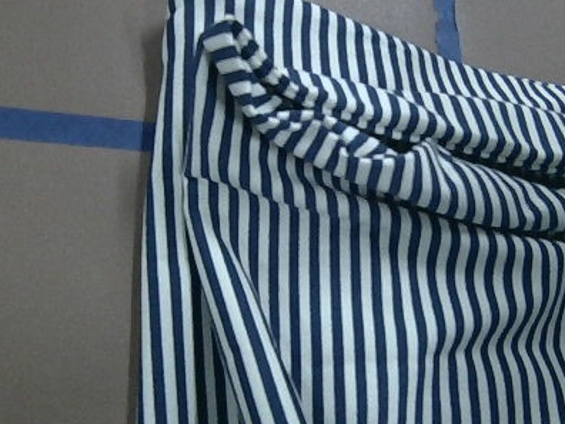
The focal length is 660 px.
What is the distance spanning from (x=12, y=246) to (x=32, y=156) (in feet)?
0.09

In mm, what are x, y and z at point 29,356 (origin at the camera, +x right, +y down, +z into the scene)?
(-68, 39, 184)

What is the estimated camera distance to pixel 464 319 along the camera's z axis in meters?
0.21

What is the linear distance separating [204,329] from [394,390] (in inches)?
2.35

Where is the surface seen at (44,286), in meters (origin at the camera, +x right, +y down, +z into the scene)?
(-0.066, 0.021, 0.190)

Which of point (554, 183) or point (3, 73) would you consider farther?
point (554, 183)

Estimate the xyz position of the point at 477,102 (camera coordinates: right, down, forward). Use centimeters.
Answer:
(6.8, -3.8, 22.9)

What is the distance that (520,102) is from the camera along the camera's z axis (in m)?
0.24

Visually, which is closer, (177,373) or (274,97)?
(177,373)

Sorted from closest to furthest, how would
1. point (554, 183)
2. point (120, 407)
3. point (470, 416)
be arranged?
point (120, 407) < point (470, 416) < point (554, 183)

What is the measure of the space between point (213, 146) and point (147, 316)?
0.05 metres

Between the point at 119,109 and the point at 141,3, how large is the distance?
3.9 cm

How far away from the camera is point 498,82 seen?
24.5cm

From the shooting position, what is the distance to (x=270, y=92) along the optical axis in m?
0.21

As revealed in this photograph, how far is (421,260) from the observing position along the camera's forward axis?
0.695 feet

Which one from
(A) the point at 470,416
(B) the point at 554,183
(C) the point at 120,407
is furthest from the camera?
(B) the point at 554,183

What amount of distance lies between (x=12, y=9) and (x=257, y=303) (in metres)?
0.12

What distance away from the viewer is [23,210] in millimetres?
194

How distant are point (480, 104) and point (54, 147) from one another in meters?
0.14

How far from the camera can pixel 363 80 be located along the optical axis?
0.739ft

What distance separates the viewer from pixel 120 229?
199 mm

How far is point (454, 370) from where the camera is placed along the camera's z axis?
0.677 feet

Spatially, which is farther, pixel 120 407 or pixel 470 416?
pixel 470 416
